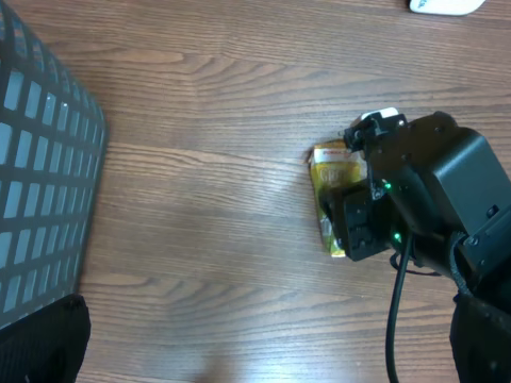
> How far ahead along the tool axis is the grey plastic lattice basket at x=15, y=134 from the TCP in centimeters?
Around 15.3 centimetres to go.
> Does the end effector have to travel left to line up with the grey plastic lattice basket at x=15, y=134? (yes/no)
Yes.
